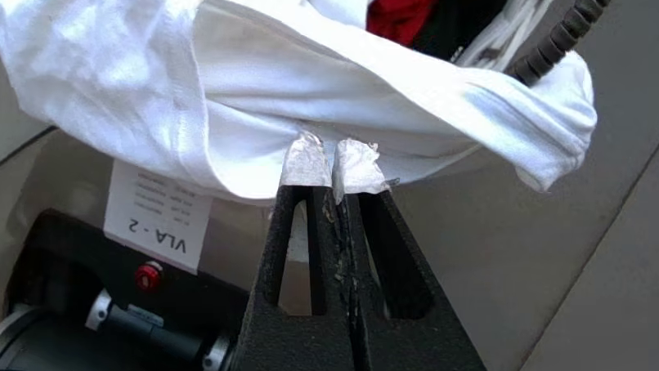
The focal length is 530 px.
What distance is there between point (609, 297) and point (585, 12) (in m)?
0.559

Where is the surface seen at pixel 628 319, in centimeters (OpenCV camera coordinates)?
(36.5, 16.4, 68.3)

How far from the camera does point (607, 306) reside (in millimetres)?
685

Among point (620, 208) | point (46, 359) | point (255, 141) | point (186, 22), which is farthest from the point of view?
point (620, 208)

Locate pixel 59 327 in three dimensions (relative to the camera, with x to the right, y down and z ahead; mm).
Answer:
(-244, 128, 461)

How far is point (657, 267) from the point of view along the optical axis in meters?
0.658

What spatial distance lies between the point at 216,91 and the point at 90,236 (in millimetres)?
314

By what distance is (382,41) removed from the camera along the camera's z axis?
26.8 centimetres

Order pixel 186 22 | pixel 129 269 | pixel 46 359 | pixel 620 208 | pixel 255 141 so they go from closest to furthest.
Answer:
pixel 186 22 → pixel 255 141 → pixel 46 359 → pixel 129 269 → pixel 620 208

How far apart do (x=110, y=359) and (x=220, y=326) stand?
0.108 meters

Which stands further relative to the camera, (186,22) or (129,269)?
(129,269)

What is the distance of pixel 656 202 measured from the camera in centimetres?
63.6

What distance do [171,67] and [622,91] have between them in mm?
533

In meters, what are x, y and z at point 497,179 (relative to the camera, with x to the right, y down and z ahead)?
(0.205, -0.008, 0.670)

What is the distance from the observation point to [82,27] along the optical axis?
0.927ft

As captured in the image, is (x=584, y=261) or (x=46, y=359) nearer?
(x=46, y=359)

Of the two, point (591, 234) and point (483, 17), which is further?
point (591, 234)

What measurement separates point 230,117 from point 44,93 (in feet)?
0.449

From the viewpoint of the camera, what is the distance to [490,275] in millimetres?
711

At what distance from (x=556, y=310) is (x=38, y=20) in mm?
663

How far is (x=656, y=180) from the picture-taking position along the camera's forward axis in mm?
629

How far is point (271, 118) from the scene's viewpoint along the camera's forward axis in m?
0.287

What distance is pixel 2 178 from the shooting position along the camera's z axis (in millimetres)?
523
